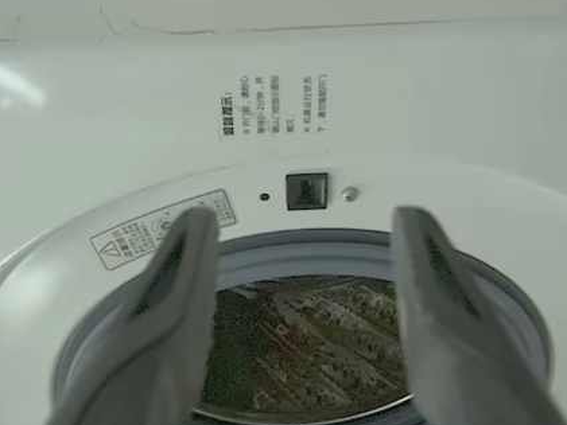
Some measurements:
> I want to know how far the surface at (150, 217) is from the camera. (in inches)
The camera is 13.9 inches from the surface at (150, 217).
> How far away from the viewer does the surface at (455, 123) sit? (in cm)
Estimated at 29.9 centimeters.
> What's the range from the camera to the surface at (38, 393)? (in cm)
I'd say 44.5 centimeters.
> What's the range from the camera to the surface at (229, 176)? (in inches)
The depth is 13.3 inches.
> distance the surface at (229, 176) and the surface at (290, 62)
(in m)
Somewhere around 0.081 meters.
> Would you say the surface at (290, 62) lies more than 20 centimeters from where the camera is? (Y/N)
Y.
